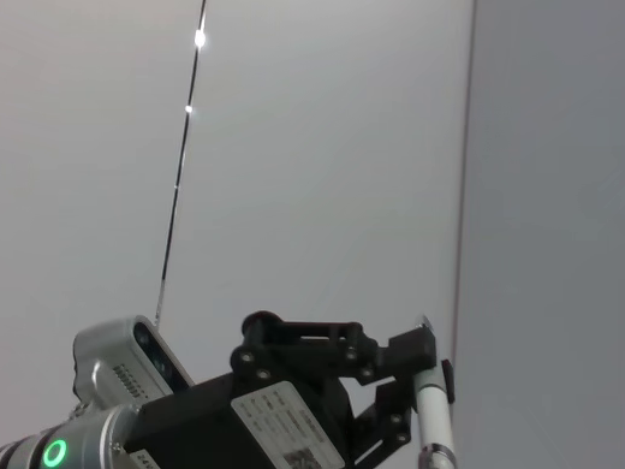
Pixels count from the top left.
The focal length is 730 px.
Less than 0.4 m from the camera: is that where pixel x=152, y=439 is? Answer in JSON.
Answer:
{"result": true}
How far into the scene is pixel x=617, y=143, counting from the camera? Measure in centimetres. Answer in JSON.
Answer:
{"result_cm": 70.1}
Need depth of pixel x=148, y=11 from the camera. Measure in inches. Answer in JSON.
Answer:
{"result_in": 33.3}
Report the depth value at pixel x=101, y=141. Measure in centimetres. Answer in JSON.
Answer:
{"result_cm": 80.4}
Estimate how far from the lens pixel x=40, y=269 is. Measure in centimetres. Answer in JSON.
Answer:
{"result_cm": 76.3}
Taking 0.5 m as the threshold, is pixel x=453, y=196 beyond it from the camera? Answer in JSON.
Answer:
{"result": true}
